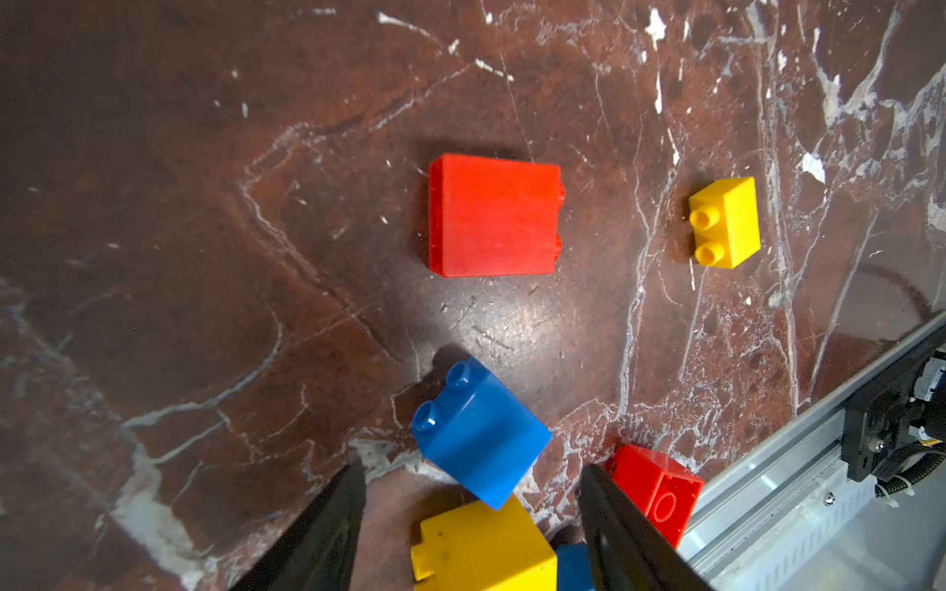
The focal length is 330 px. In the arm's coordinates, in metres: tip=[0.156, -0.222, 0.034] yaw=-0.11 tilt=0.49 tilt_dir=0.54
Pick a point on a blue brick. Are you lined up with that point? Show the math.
Blue brick: at (481, 435)
Where the gripper would land: (452, 458)
Offset right in the image ≈ 0.010 m
Offset up in the image ≈ 0.005 m
Image right, in the arm's axes = (cos(yaw), sin(yaw)) = (cos(-0.11), sin(-0.11)) = (0.994, -0.110)
Image up, in the arm's axes = (-sin(yaw), cos(yaw)) = (0.110, 0.994)
Move = offset right * image right + offset up * image up = 0.010 * (0.994, -0.110) + 0.005 * (0.110, 0.994) = (0.010, 0.004) m
Target = tip + move = (0.156, -0.222) + (0.010, 0.004) = (0.166, -0.218) m
Length of the move = sqrt(0.010^2 + 0.004^2) = 0.011 m
Lined up (within 0.02 m)? 0.011 < 0.02, so yes
